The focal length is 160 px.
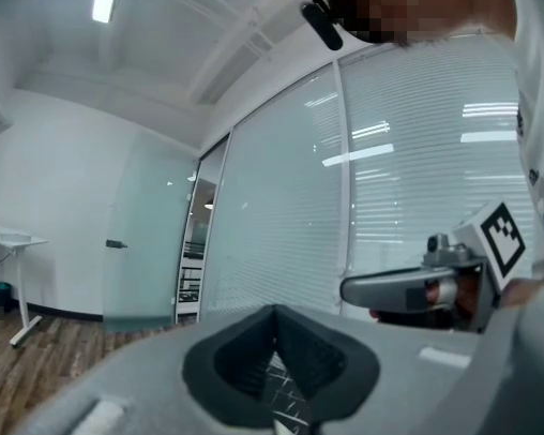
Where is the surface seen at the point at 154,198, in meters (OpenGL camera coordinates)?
(-1.391, 0.237, -1.668)

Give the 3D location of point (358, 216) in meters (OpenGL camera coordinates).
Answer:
(0.310, 0.004, -0.546)

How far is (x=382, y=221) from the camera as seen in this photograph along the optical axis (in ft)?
1.602

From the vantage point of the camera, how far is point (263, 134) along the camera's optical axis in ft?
3.536

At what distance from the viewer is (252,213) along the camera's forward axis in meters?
0.962

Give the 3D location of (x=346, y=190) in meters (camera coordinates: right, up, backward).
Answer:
(0.285, 0.106, -0.589)

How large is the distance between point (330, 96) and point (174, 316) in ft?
8.991

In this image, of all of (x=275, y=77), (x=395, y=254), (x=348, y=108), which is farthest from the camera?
(x=275, y=77)

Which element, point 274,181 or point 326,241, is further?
point 274,181

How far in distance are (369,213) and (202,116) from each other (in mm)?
2841

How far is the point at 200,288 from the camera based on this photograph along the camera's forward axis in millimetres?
1221

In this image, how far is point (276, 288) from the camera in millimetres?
715

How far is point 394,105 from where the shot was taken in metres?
0.510

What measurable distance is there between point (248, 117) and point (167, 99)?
66.84 inches

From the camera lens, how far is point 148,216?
1602 millimetres

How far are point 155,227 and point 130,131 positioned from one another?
1.234 meters

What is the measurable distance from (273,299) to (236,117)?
1.645 m

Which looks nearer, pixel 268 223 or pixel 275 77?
pixel 268 223

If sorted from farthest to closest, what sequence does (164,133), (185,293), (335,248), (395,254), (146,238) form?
(185,293)
(164,133)
(146,238)
(335,248)
(395,254)

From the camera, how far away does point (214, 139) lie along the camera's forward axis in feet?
5.801

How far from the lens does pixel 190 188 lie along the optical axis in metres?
2.026

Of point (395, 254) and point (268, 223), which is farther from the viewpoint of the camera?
point (268, 223)

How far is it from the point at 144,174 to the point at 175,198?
0.483m
